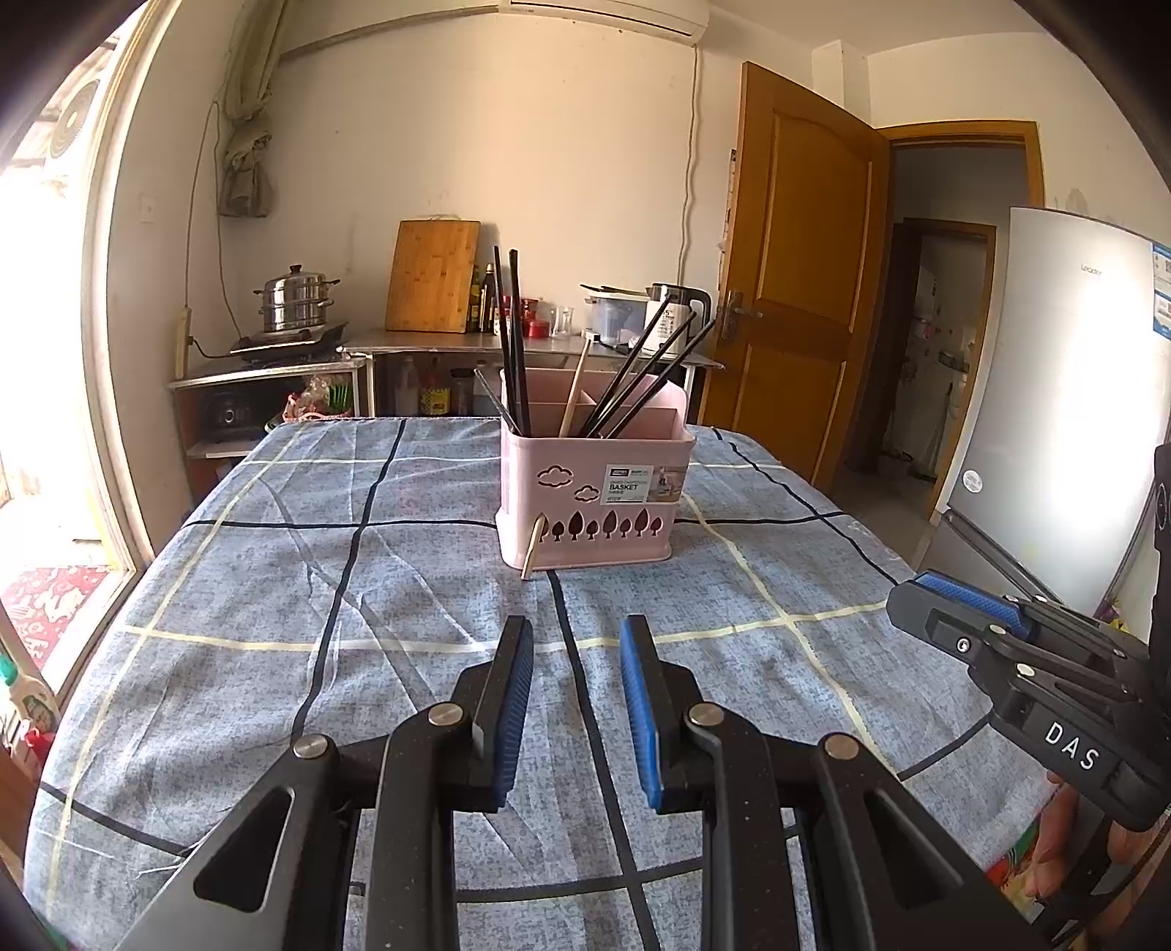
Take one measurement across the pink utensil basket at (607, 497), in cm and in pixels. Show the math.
Physical size ≈ 14.5 cm
Opposite edges: (501, 466), (684, 477)
Size in pixels = √((684 − 501)² + (477 − 466)²) = 183 px
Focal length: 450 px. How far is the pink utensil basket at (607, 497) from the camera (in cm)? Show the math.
Distance = focal length × physical size ÷ size in pixels = 450 × 14.5 ÷ 183 = 35.7 cm
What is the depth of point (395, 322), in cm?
146.9
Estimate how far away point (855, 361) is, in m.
1.609
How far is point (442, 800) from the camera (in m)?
0.060
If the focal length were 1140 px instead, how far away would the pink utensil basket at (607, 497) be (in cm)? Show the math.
Distance = focal length × physical size ÷ size in pixels = 1140 × 14.5 ÷ 183 = 90.3 cm
